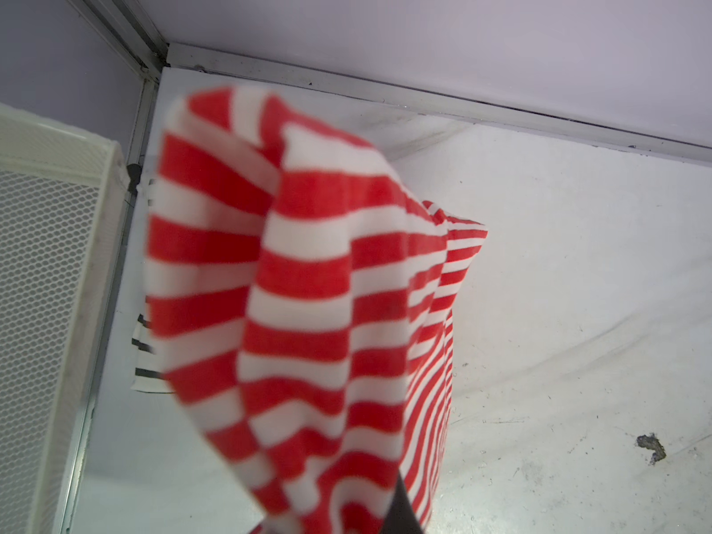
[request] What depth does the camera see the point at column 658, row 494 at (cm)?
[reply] 29.0 centimetres
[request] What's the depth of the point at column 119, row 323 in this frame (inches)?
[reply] 10.9 inches
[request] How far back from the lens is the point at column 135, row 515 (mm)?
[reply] 270 millimetres
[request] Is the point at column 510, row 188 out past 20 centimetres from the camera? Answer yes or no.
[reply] yes
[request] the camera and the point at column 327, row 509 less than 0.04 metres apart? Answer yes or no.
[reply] no
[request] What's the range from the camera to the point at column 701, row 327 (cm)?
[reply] 30.1 centimetres
